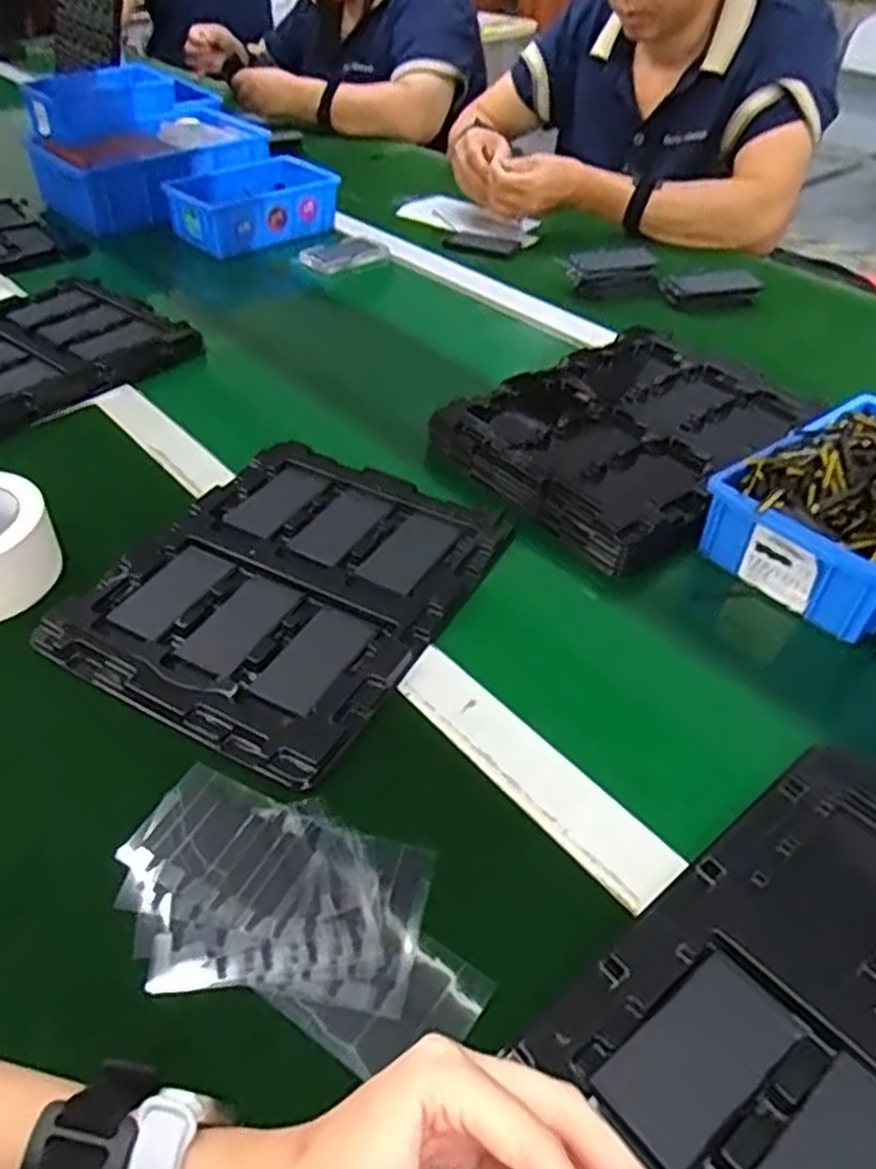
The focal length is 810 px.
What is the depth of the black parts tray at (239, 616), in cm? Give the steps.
Endpoints: (31, 640), (509, 525)
Physical size: about 34.2 cm
Size in pixels = sqrt((509 - 31)^2 + (640 - 525)^2) = 492 px
Distance from the camera = focal length * physical size / size in pixels = 810 * 34.2 / 492 = 56.3 cm
